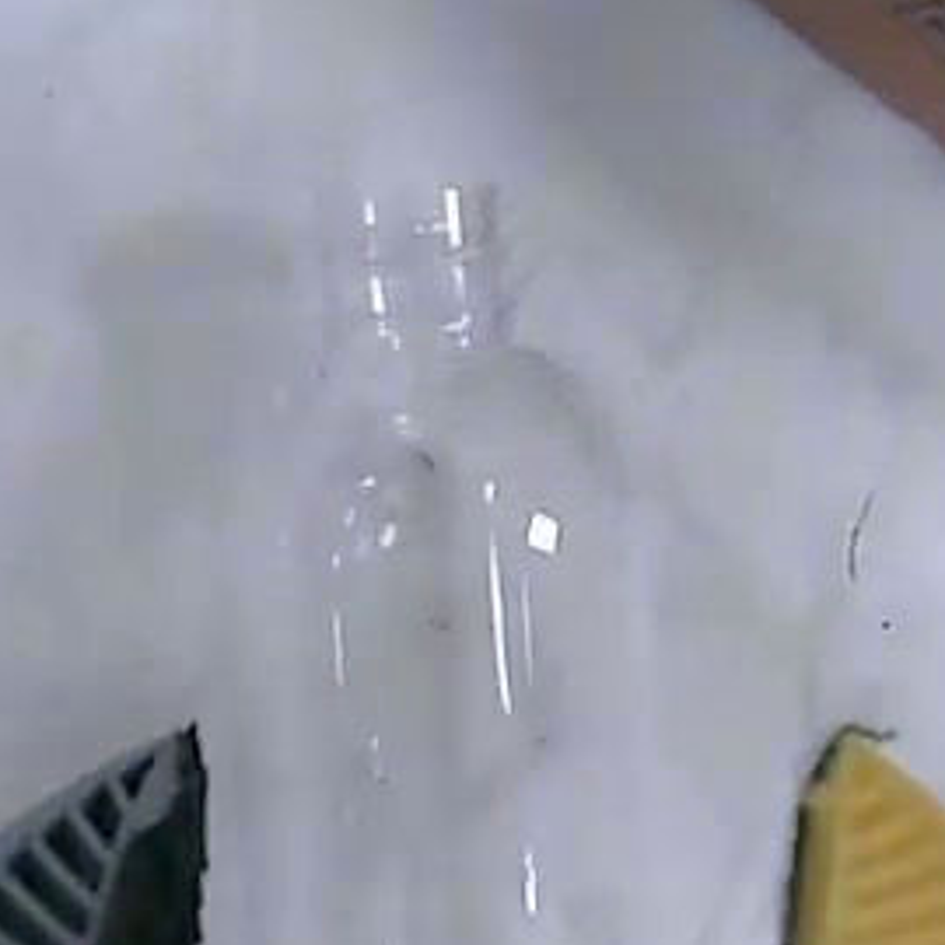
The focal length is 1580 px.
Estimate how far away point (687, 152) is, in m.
0.179
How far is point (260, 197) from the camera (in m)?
0.165
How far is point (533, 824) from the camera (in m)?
0.184
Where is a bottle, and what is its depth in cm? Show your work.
Pixel: (442, 817)
Endpoints: (250, 728), (642, 728)
Size in the image = 642 - 250 = 392 px
True size ≈ 4.7 cm
Depth = focal length × true size / size in the image = 1580 × 4.7 / 392 = 18.9 cm
